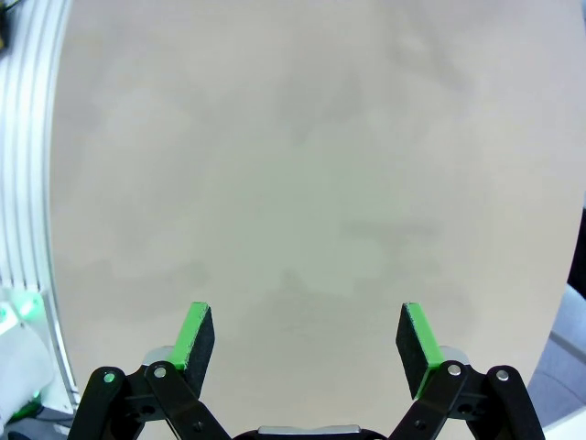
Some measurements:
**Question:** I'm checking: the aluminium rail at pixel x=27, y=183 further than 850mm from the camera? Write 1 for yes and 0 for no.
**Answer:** 0

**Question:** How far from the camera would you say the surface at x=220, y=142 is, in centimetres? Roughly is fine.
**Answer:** About 25cm from the camera.

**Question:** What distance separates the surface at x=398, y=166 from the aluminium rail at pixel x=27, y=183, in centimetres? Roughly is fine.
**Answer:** Just about 47cm.

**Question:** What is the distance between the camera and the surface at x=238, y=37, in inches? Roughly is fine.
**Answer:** Estimated at 9in.

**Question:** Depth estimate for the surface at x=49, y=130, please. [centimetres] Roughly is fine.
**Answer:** I'd estimate 23cm.

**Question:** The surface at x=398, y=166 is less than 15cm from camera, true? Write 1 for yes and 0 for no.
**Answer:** 0

